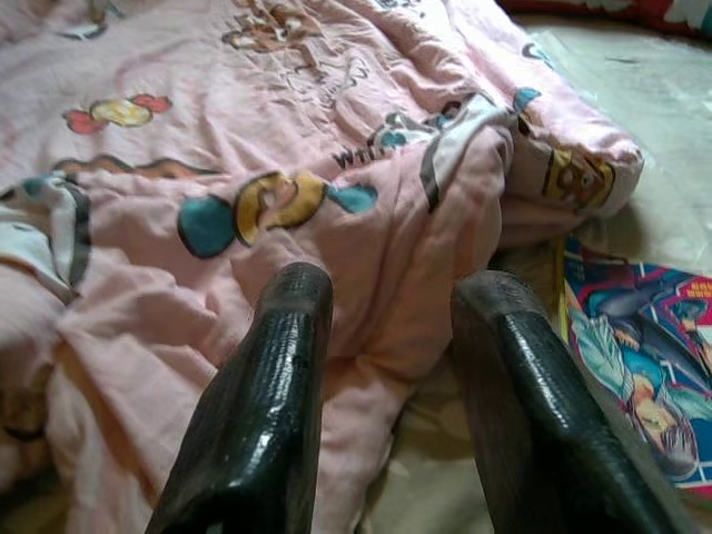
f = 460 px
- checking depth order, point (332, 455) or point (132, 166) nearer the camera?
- point (332, 455)
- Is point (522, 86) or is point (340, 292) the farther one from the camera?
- point (522, 86)
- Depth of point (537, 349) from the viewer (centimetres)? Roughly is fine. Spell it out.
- seven centimetres
